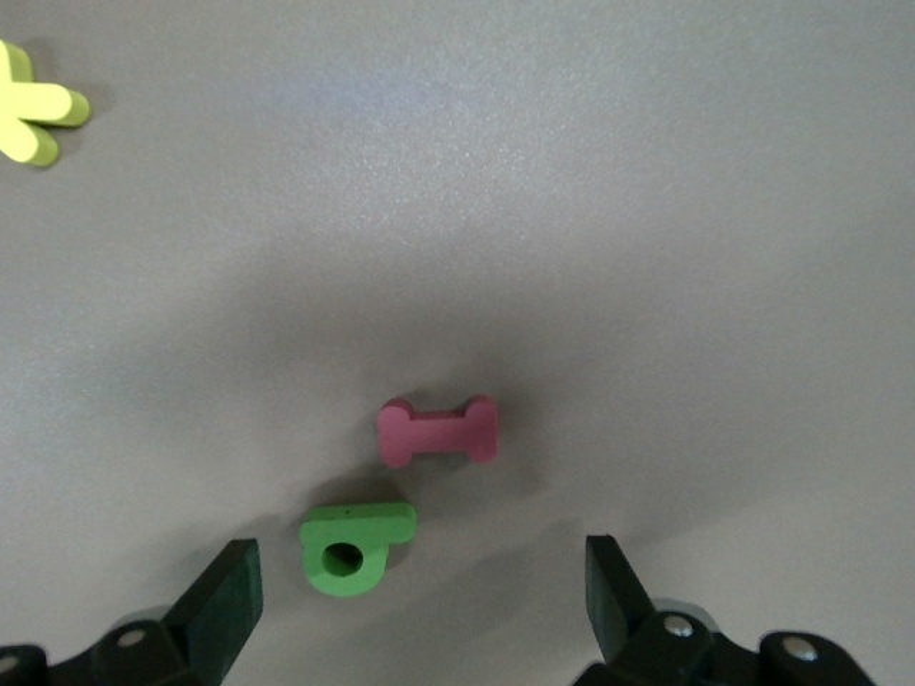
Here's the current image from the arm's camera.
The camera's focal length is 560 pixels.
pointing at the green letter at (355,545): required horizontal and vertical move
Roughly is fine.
It needs 2 cm to the left and 0 cm up.
